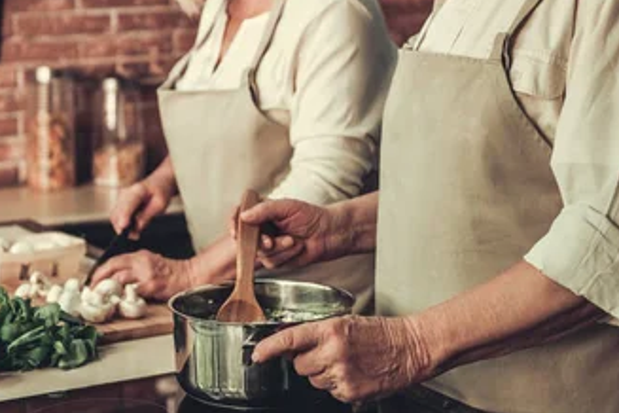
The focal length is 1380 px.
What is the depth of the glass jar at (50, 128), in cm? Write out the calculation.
Endpoints: (48, 66), (50, 191)
Real size ≈ 35.1 cm
Size in the image = √((50 − 48)² + (191 − 66)²) = 125 px
Distance = focal length × real size / size in the image = 1380 × 35.1 / 125 = 387.5 cm
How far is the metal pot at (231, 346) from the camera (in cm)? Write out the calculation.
Endpoints: (169, 303), (354, 303)
Real size ≈ 22.1 cm
Size in the image = 354 − 169 = 185 px
Distance = focal length × real size / size in the image = 1380 × 22.1 / 185 = 164.9 cm
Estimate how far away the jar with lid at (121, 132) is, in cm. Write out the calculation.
Endpoints: (119, 76), (118, 189)
Real size ≈ 32.2 cm
Size in the image = √((119 − 118)² + (189 − 76)²) = 113 px
Distance = focal length × real size / size in the image = 1380 × 32.2 / 113 = 393.2 cm
